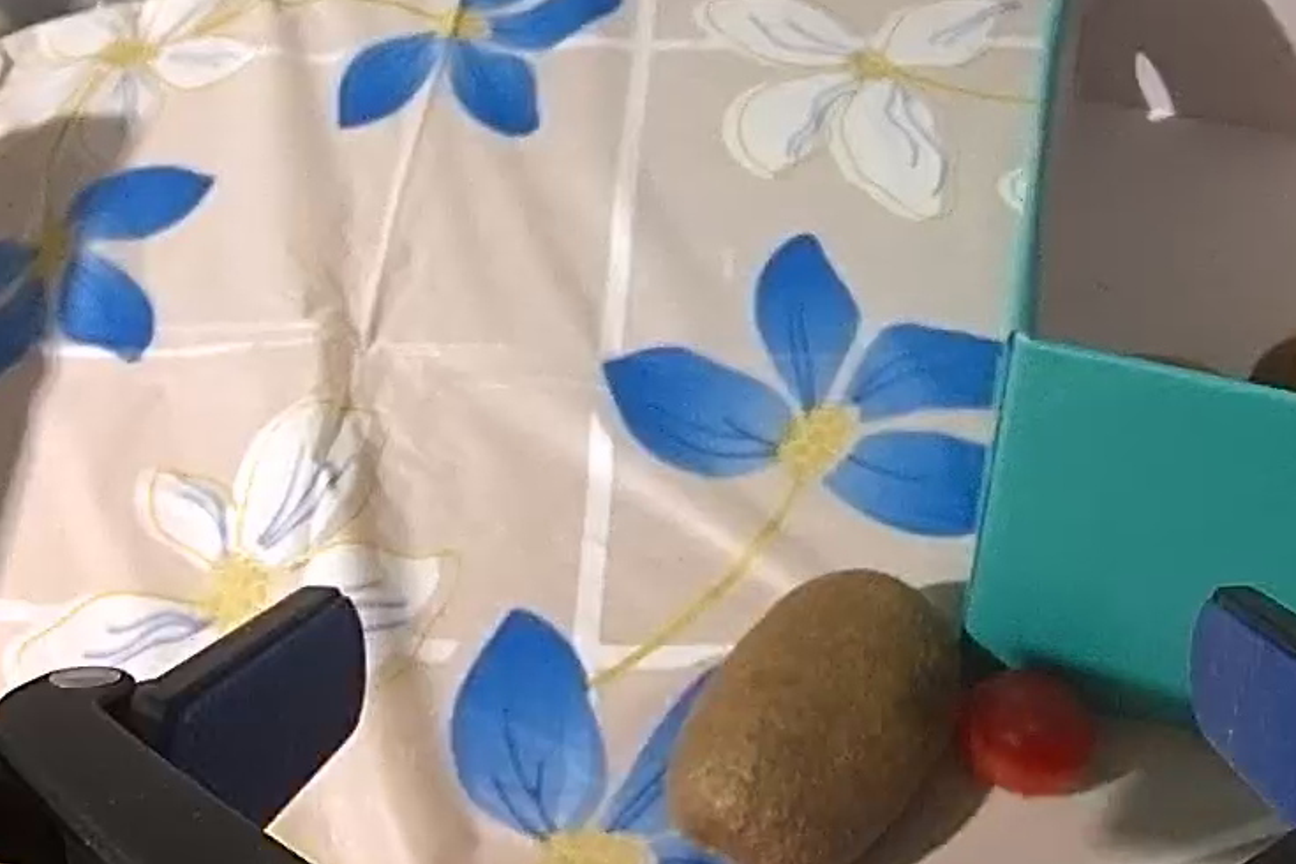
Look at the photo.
Measured in real life, the longer item of the kiwi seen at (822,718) and the tomato seen at (1028,734) is the kiwi.
In the image, the kiwi is, relative to the tomato seen at (1028,734), on the left.
